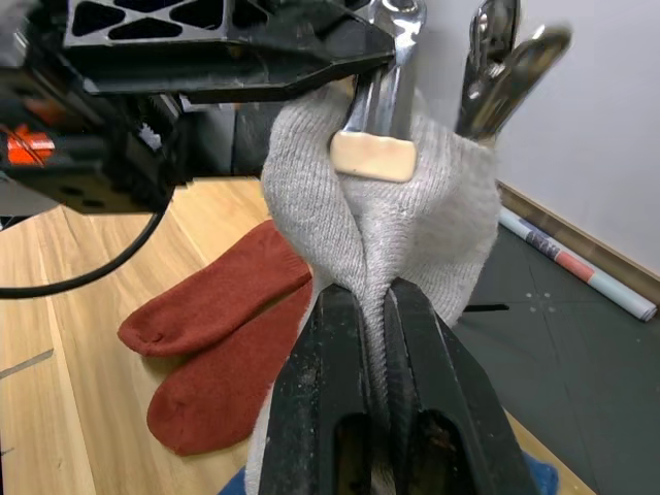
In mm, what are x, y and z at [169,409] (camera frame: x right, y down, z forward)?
(-122, 123, 302)

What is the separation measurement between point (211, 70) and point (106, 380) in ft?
1.073

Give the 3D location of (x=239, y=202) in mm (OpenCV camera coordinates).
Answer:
(-107, -51, 473)

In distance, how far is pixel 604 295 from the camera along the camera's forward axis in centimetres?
103.9

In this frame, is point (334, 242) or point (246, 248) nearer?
point (334, 242)

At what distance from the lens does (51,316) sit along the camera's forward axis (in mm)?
395

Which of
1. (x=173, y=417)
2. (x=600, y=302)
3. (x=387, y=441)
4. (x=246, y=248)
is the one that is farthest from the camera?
(x=600, y=302)

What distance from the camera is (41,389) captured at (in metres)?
0.338

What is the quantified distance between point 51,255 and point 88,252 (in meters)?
0.051

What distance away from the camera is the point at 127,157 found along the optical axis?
4.36 inches

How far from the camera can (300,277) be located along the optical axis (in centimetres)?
37.5

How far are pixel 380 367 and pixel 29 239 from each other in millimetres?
567

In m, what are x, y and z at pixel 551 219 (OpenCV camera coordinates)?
(0.612, -0.075, 1.118)

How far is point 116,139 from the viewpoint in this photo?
10.7 cm

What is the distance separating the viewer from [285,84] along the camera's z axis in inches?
4.04

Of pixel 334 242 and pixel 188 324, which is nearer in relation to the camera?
pixel 334 242

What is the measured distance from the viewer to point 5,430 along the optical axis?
0.316 m

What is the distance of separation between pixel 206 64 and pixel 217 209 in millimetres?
385

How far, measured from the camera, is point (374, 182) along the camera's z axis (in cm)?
10.1

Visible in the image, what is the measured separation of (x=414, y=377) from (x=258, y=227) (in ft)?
1.212

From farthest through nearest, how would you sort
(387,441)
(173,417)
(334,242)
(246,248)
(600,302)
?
1. (600,302)
2. (246,248)
3. (173,417)
4. (334,242)
5. (387,441)

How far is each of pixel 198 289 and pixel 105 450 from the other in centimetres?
14.4

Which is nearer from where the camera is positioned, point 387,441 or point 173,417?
point 387,441
